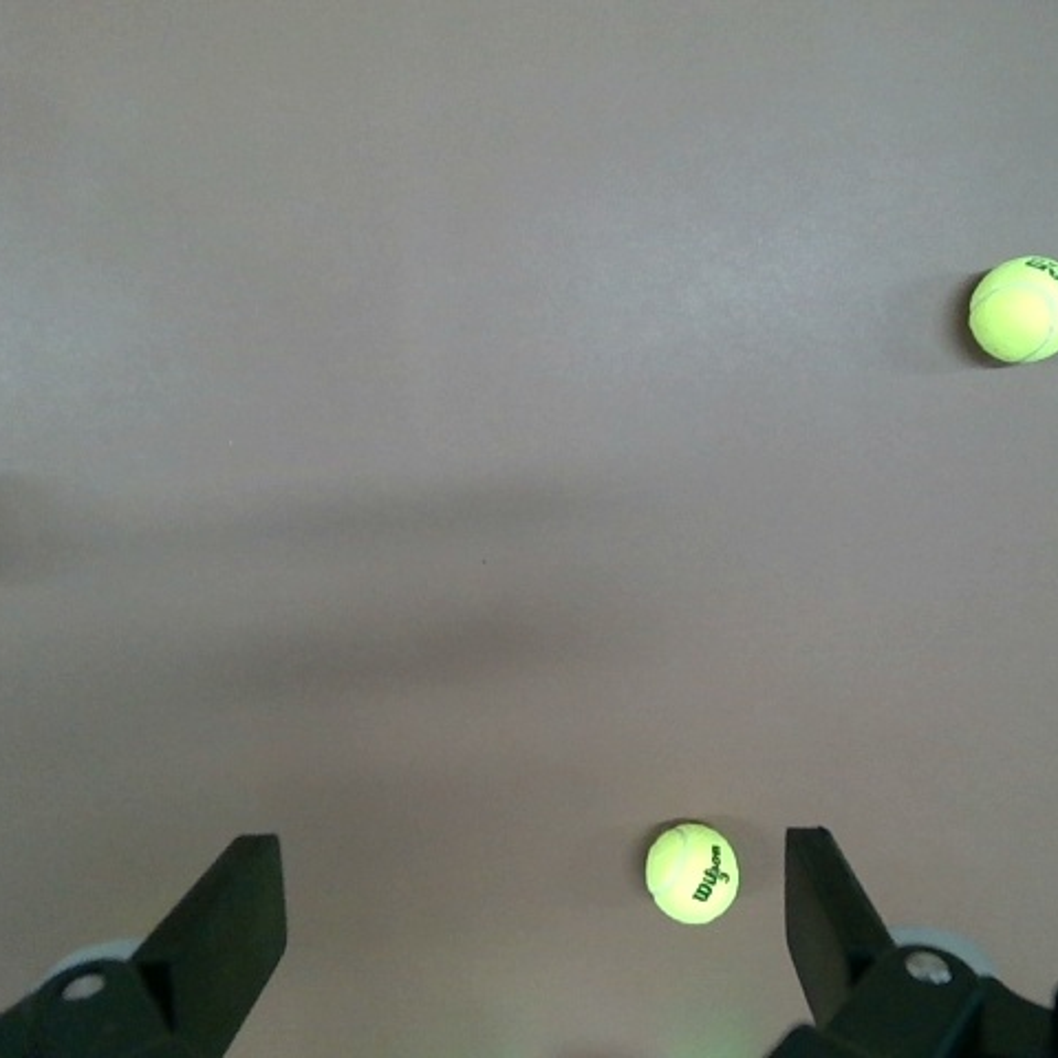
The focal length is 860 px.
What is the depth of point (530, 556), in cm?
62.2
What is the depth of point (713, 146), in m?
0.56
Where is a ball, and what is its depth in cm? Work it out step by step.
Position in the image: (1030, 303)
Opposite edges: (1027, 256), (1027, 362)
Apparent size = 362 - 256 = 106 px
Actual size ≈ 6.6 cm
Distance = focal length · actual size / apparent size = 860 · 6.6 / 106 = 53.5 cm
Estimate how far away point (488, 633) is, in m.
0.63
